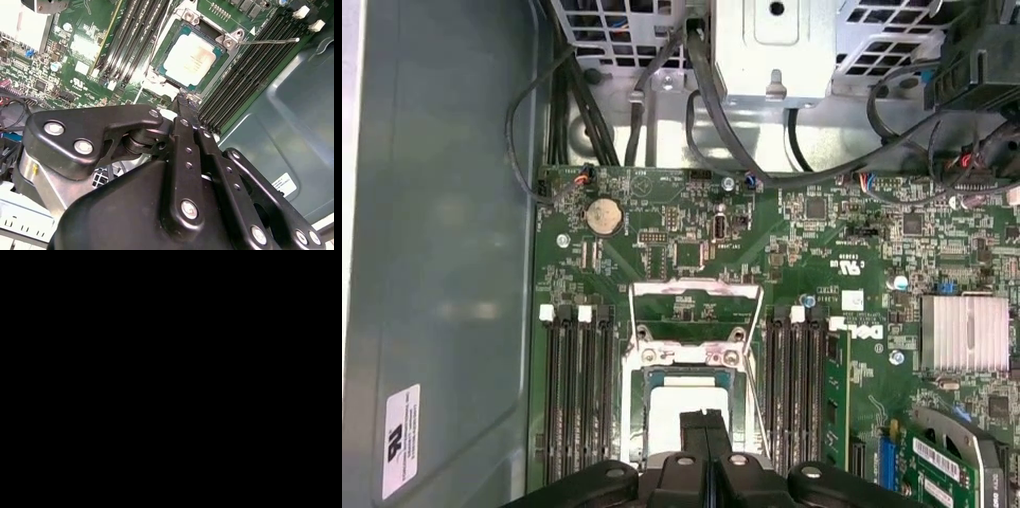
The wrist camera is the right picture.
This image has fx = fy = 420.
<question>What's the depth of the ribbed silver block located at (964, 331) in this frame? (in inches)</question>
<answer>The depth is 9.2 inches.</answer>
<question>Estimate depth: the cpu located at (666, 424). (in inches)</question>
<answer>I'd estimate 9.0 inches.</answer>
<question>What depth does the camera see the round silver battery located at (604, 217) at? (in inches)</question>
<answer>Its depth is about 9.3 inches.</answer>
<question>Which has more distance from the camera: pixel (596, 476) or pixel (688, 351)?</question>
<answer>Looks like pixel (688, 351).</answer>
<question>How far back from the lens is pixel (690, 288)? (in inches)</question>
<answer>It's roughly 9.4 inches from the lens.</answer>
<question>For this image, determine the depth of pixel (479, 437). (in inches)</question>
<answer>It's 7.2 inches away.</answer>
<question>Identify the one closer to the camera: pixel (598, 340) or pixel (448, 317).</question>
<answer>Pixel (448, 317) is nearer the lens.</answer>
